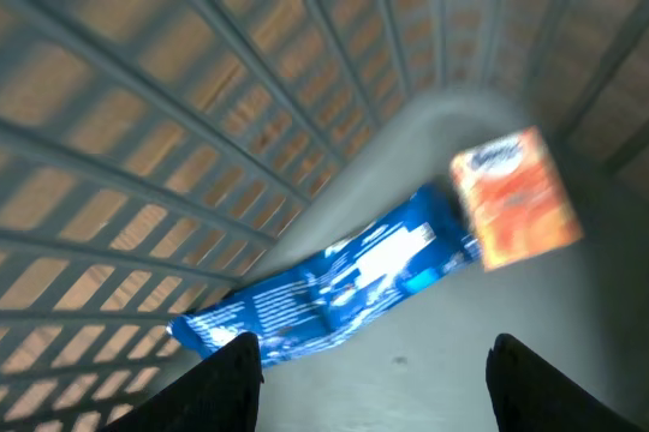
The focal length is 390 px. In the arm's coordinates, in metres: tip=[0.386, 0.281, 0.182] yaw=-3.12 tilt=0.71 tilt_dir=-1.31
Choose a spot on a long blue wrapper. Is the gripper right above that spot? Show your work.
Long blue wrapper: pixel (334, 282)
Spot straight below the gripper: (419, 325)
Gap right in the picture ≈ -0.052 m
Gap up in the picture ≈ 0.027 m
Picture right, in the arm's axes = (cos(yaw), sin(yaw)) = (cos(-3.12), sin(-3.12)) = (-1.000, -0.022)
Picture up, in the arm's axes = (-sin(yaw), cos(yaw)) = (0.022, -1.000)
Move = gap right * picture right + gap up * picture up = -0.052 * (-1.000, -0.022) + 0.027 * (0.022, -1.000) = (0.053, -0.026) m
New position = tip + move = (0.386, 0.281) + (0.053, -0.026) = (0.439, 0.255) m
Length of the move = sqrt(0.053^2 + (-0.026)^2) = 0.059 m
Lined up (within 0.02 m)? 0.059 >= 0.02, so no
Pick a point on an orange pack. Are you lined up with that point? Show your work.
Orange pack: pixel (513, 198)
Spot straight below the gripper: (419, 325)
Gap right in the picture ≈ 0.059 m
Gap up in the picture ≈ 0.075 m
Picture right, in the arm's axes = (cos(yaw), sin(yaw)) = (cos(-3.12), sin(-3.12)) = (-1.000, -0.022)
Picture up, in the arm's axes = (-sin(yaw), cos(yaw)) = (0.022, -1.000)
Move = gap right * picture right + gap up * picture up = 0.059 * (-1.000, -0.022) + 0.075 * (0.022, -1.000) = (-0.057, -0.076) m
New position = tip + move = (0.386, 0.281) + (-0.057, -0.076) = (0.329, 0.205) m
Length of the move = sqrt((-0.057)^2 + (-0.076)^2) = 0.095 m
Lined up (within 0.02 m)? 0.095 >= 0.02, so no
